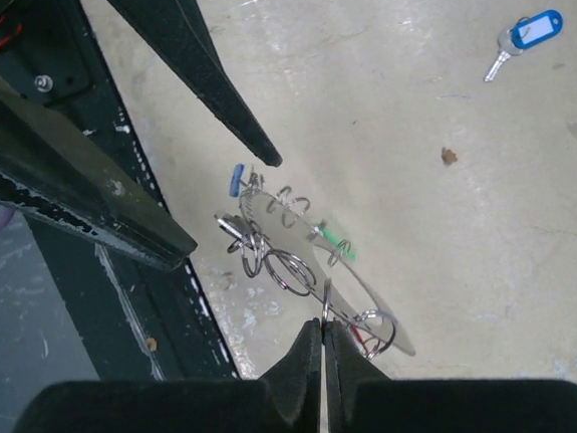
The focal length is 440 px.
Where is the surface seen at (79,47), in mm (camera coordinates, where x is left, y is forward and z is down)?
(169, 377, -138)

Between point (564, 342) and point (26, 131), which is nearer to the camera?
point (26, 131)

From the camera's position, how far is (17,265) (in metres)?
0.391

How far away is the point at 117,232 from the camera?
10.4 cm

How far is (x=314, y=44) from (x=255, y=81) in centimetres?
5.9

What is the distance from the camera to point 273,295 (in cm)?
39.5

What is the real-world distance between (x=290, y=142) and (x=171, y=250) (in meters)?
0.274

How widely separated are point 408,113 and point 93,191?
32.4cm

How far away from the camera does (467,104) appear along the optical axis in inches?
14.79

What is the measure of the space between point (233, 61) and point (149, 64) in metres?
0.070

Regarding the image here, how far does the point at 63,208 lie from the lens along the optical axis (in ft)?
0.320

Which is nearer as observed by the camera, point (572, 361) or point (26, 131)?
point (26, 131)

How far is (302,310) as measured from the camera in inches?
15.57

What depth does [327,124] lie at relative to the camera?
380mm

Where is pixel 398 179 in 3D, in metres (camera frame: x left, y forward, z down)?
(-0.099, 0.383, -0.033)

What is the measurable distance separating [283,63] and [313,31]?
3.7 cm

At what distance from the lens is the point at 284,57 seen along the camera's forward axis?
376mm

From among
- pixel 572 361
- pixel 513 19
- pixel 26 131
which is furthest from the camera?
pixel 572 361

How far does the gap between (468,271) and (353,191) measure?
13.1 cm

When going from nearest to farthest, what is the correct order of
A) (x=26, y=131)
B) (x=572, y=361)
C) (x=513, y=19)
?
1. (x=26, y=131)
2. (x=513, y=19)
3. (x=572, y=361)

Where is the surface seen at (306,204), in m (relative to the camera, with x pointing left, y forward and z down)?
(-0.017, 0.386, -0.010)

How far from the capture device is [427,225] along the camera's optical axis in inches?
15.18

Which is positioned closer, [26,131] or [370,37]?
[26,131]
